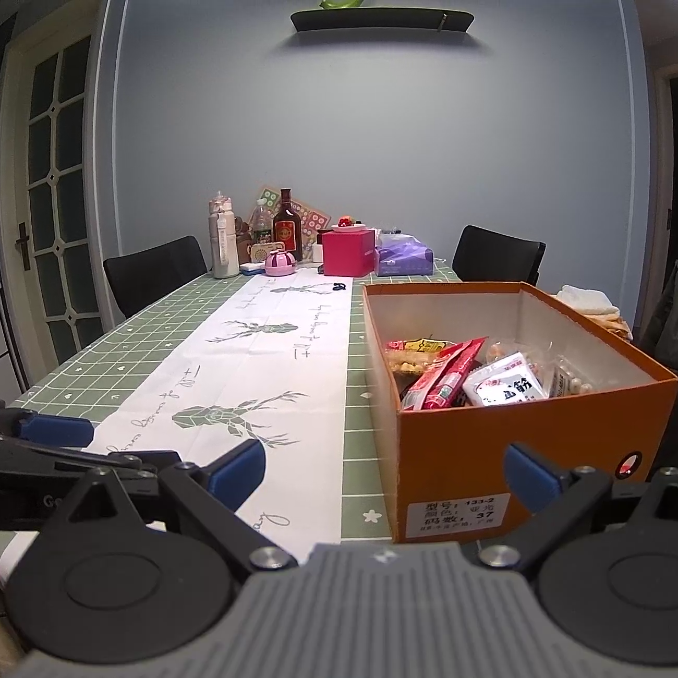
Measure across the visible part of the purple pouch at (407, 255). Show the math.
True span ≈ 14.9 cm
Endpoints: (376, 255), (433, 255)
Apparent span = 433 - 376 = 57 px
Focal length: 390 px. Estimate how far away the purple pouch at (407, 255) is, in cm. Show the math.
Distance from the camera = focal length · true span / apparent span = 390 · 14.9 / 57 = 101.9 cm
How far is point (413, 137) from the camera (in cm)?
116.5
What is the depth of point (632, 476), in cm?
25.2
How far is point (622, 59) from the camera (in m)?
1.003
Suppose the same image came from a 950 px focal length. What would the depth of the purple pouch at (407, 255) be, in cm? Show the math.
Distance from the camera = focal length · true span / apparent span = 950 · 14.9 / 57 = 248.3 cm
